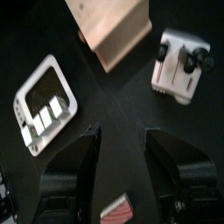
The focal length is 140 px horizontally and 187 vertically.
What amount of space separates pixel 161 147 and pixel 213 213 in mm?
35

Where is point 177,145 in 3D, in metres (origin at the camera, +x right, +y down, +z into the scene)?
(0.042, 0.016, 0.087)

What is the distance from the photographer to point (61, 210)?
0.222ft

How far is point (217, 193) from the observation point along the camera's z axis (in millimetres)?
69

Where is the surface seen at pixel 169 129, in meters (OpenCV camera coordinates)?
(0.146, 0.033, 0.347)

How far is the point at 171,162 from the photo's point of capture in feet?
0.255

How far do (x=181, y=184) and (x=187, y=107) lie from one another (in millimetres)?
310

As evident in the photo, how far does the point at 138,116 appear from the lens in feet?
1.194

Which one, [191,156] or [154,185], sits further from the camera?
[154,185]

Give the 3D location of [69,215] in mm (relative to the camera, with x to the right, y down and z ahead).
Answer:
(-20, 37, 66)

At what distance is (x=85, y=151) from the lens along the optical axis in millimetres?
90

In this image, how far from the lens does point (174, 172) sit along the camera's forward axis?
0.246 feet

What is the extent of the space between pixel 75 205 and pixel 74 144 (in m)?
0.036

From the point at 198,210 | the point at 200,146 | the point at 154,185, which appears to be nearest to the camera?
the point at 198,210

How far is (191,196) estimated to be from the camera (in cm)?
6.9

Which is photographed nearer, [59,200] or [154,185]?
[59,200]

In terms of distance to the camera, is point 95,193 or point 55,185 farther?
point 95,193

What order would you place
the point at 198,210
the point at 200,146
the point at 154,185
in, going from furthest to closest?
the point at 200,146 > the point at 154,185 > the point at 198,210

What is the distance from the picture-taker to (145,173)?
35.6cm

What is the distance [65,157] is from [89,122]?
313 millimetres

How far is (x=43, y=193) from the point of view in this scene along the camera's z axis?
0.232ft
